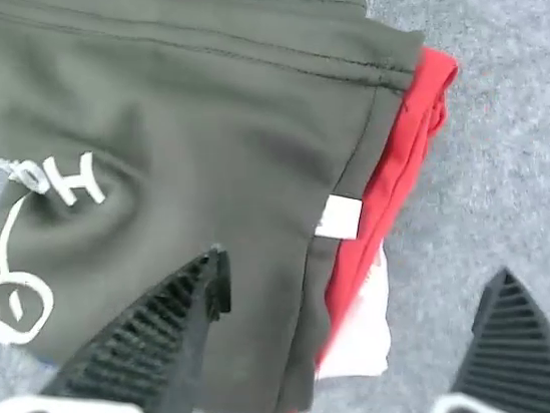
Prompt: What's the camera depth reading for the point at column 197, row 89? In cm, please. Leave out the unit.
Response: 19.3

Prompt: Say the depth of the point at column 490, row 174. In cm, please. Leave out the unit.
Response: 29.3

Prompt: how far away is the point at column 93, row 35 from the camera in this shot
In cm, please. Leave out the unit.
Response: 19.7

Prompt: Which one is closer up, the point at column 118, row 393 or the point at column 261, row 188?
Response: point at column 118, row 393

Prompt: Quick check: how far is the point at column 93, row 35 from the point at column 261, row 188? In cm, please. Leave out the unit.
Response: 10.0

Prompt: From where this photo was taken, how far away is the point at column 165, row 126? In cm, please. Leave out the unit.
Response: 18.8

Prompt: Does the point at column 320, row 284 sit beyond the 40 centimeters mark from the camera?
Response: No

